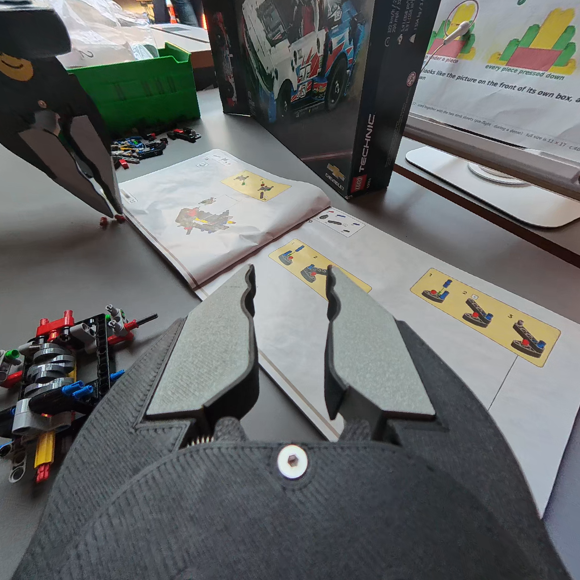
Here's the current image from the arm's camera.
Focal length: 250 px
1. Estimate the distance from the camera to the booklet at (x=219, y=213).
11.8 inches
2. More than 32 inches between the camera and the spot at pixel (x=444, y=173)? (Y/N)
N
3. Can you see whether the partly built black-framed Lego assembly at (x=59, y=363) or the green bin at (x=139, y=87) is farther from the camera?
the green bin
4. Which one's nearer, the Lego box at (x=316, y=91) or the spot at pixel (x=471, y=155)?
the spot at pixel (x=471, y=155)
